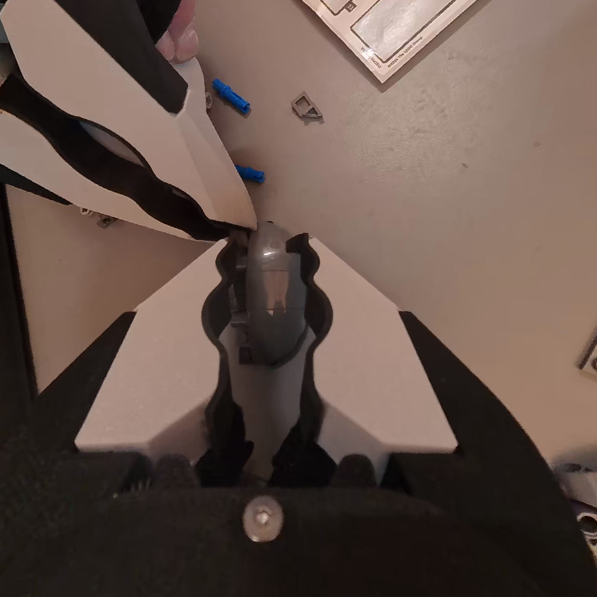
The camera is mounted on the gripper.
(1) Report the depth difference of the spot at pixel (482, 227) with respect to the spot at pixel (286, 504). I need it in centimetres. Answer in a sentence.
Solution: I'd say 8.4 centimeters.
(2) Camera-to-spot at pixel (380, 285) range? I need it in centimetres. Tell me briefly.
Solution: Approximately 14.7 centimeters.
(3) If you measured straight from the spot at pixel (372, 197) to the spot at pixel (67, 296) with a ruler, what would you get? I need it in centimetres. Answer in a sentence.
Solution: The distance is about 17.6 centimeters.
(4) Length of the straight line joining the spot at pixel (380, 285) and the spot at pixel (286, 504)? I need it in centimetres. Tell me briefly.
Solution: Roughly 10.6 centimeters.
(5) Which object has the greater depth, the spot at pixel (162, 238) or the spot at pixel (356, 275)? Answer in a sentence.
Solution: That would be the spot at pixel (162, 238).
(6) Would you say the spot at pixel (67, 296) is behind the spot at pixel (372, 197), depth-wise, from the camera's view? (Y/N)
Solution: Y
